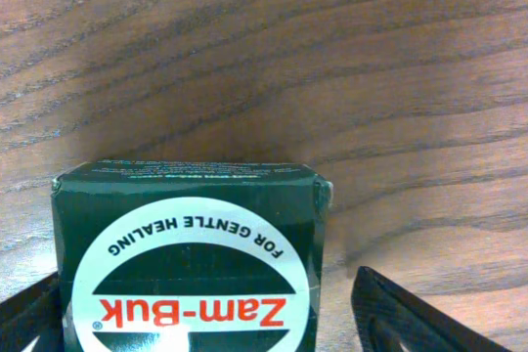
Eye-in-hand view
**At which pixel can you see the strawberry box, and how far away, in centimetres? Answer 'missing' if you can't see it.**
missing

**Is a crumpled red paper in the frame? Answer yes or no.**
No.

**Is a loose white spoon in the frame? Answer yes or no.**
No.

